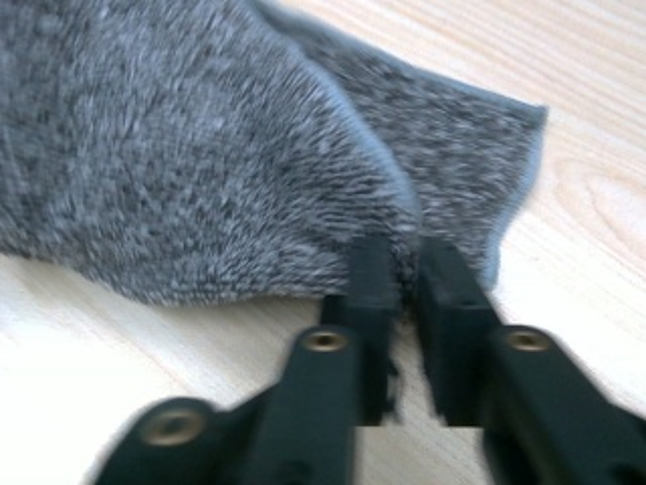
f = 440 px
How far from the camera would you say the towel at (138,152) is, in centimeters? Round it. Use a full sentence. Relative to the camera, the towel at (138,152) sits at a depth of 13 centimeters.
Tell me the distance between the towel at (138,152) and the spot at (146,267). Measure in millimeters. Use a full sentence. The towel at (138,152) and the spot at (146,267) are 32 millimeters apart.
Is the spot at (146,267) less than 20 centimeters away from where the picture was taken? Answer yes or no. Yes
